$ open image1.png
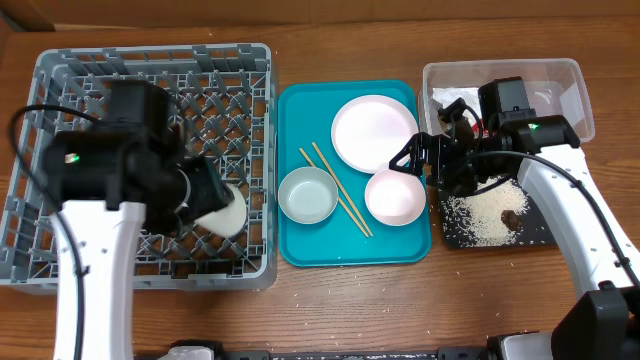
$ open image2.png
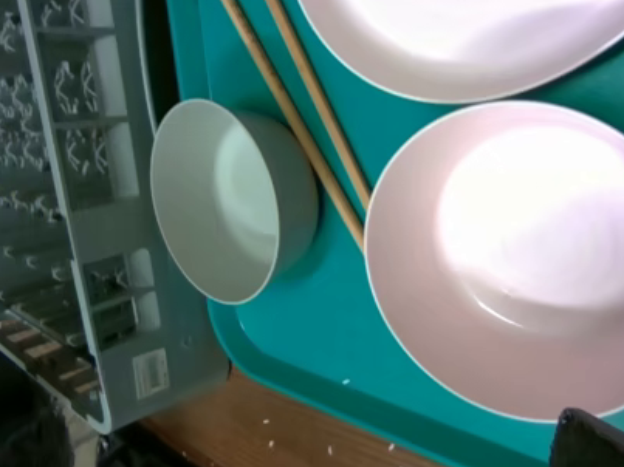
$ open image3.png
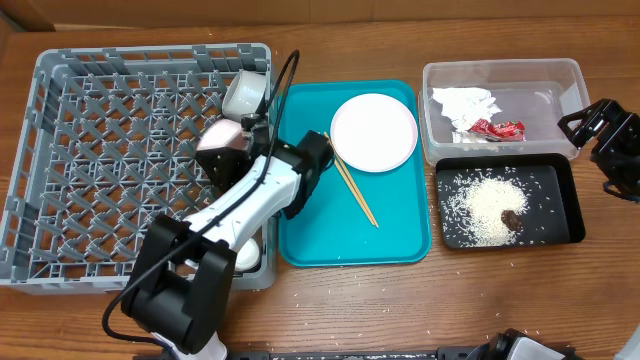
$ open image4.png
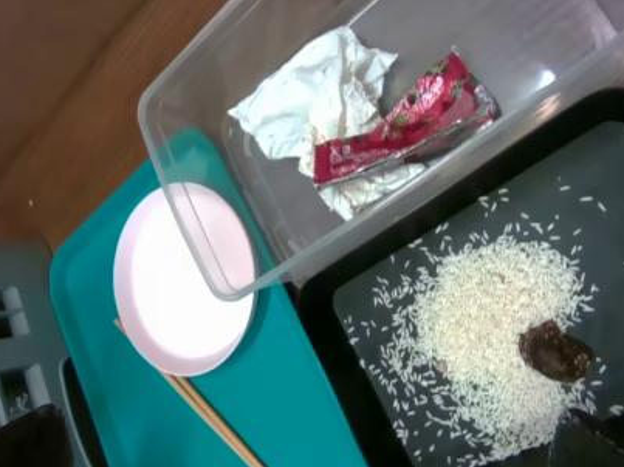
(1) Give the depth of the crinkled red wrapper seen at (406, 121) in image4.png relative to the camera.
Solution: approx. 0.364 metres
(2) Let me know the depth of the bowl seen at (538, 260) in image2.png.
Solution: approx. 0.216 metres
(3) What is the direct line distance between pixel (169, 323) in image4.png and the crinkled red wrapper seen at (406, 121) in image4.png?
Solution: approx. 0.313 metres
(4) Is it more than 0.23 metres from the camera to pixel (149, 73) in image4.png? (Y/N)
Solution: Y
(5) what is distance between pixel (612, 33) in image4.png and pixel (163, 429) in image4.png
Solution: approx. 0.516 metres
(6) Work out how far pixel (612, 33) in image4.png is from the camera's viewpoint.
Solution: approx. 0.319 metres
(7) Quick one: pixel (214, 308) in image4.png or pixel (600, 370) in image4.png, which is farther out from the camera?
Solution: pixel (214, 308) in image4.png
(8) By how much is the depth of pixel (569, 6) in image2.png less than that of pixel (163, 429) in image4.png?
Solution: 0.327 metres
